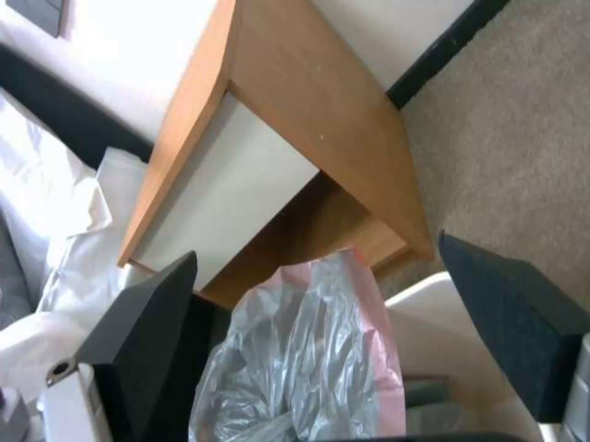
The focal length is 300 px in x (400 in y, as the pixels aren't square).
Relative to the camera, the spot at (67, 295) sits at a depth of 55.0 centimetres.
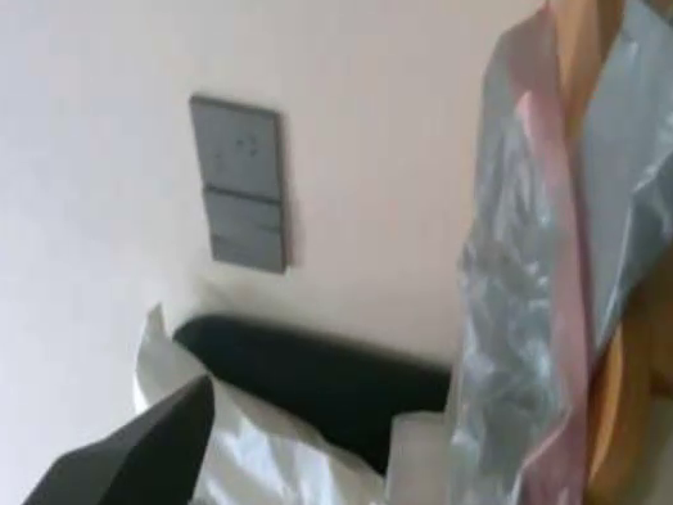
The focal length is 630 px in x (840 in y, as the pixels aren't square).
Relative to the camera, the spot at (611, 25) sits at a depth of 32.9 centimetres.
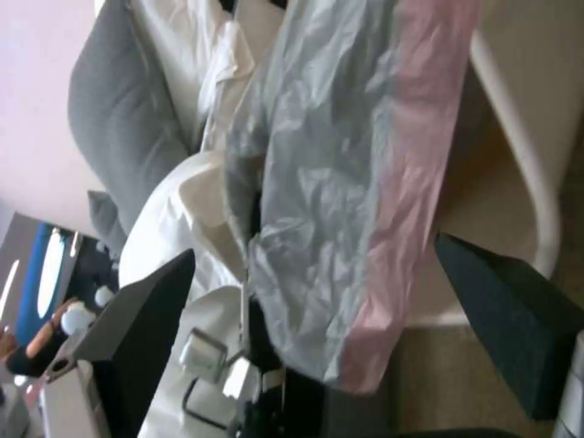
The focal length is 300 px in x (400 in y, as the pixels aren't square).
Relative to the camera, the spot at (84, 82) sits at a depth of 62.8 centimetres.
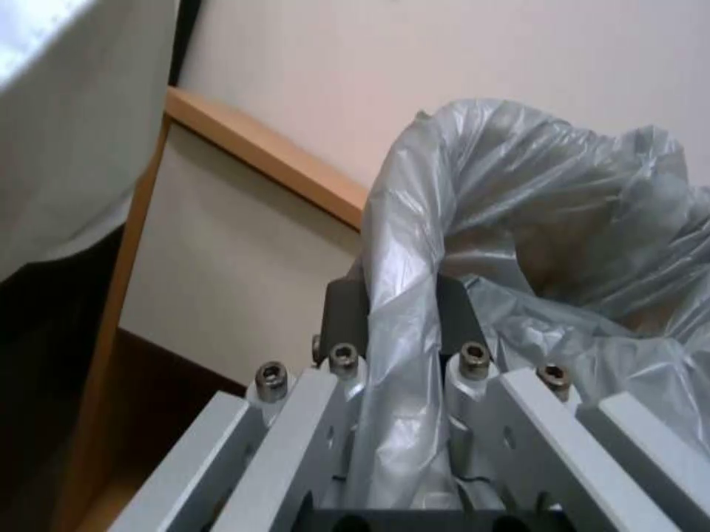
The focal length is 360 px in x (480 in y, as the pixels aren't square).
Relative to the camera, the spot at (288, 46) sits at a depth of 57.5 centimetres.
